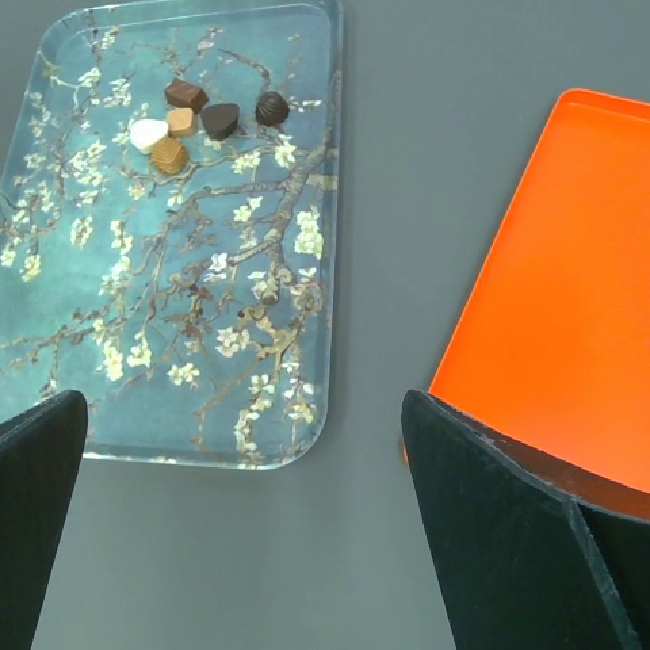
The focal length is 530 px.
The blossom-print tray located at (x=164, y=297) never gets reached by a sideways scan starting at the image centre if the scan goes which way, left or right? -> Right
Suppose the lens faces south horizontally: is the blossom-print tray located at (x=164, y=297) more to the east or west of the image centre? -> East
